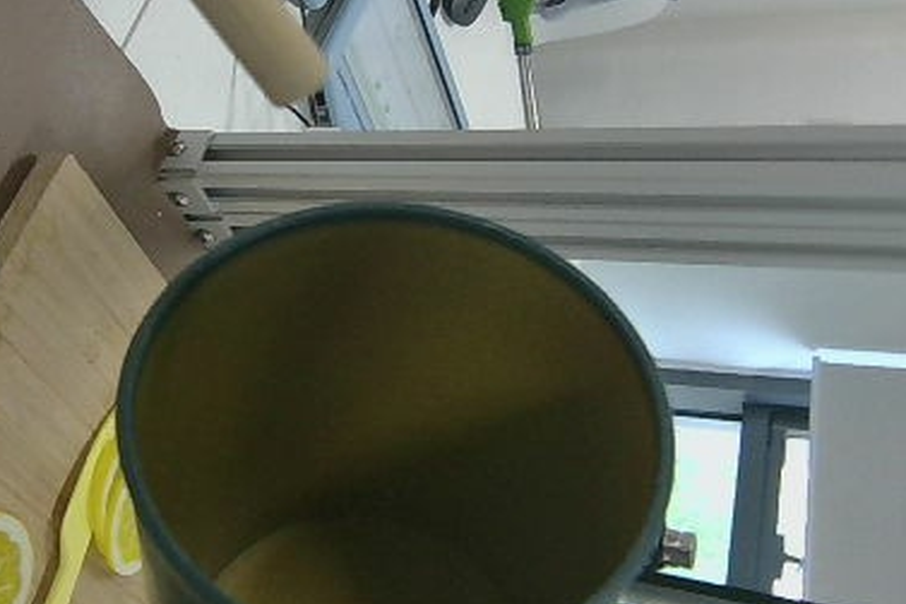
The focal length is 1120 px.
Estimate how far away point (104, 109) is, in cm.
53.0
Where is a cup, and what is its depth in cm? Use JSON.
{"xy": [395, 424], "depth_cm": 20.7}
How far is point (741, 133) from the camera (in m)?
0.454
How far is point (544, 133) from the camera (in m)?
0.490
